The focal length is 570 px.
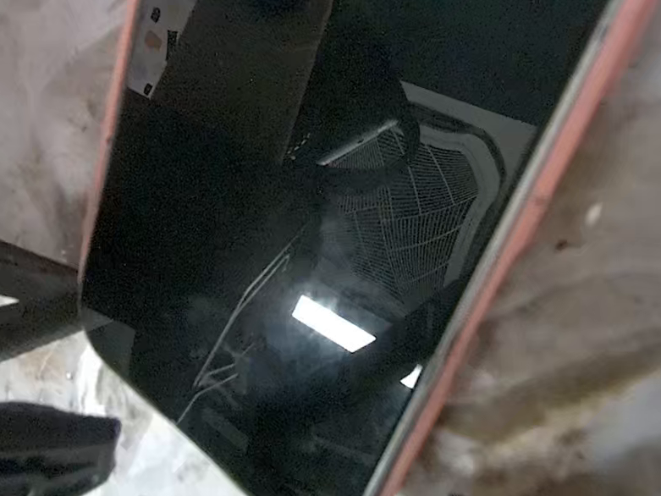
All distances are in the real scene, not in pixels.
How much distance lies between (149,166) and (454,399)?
6.7 centimetres

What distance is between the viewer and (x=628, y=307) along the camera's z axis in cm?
8.3

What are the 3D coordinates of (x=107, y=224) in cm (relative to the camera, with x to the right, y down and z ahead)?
(-4.5, -0.5, 11.3)

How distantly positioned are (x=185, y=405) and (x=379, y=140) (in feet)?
0.209

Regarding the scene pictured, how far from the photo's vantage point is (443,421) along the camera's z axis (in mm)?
101

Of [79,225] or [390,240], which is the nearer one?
[390,240]

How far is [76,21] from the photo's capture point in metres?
0.117

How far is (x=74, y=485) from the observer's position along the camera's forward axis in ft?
0.357

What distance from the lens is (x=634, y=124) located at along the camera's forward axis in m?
0.077

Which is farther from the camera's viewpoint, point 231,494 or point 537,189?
point 231,494

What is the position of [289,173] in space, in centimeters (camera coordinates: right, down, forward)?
(-0.7, -1.2, 9.3)

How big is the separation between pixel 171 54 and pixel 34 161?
0.058 m

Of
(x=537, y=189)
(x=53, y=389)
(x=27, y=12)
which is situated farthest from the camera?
(x=53, y=389)

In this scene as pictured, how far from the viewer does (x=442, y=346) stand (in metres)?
0.090

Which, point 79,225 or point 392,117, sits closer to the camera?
point 392,117

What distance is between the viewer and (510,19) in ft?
0.248

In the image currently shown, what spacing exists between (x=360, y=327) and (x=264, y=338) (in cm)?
1.9

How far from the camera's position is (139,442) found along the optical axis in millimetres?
141

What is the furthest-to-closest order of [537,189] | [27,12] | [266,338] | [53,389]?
[53,389] → [27,12] → [266,338] → [537,189]

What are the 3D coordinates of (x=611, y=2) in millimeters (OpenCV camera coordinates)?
(35, -29, 71)

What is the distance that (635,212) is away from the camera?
0.079 metres

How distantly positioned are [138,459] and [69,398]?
2.6cm
